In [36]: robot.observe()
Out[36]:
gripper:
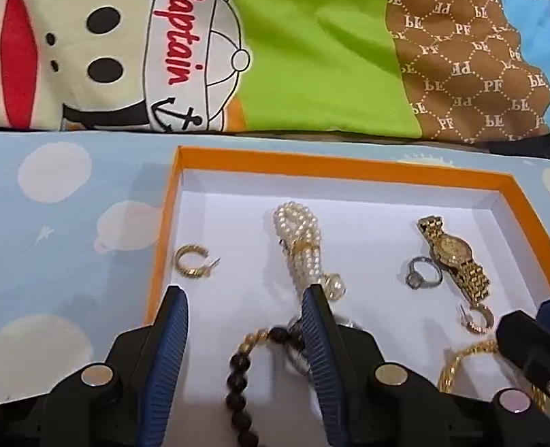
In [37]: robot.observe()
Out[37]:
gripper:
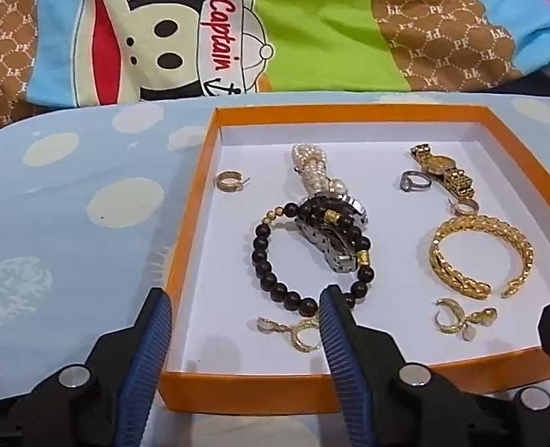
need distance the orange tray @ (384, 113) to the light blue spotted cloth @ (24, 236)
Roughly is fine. about 258mm
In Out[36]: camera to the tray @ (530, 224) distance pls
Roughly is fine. about 217mm
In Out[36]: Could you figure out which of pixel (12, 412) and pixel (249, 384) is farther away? pixel (249, 384)
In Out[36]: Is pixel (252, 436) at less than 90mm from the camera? no
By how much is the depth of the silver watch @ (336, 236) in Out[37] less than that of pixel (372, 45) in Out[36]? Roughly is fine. 113mm
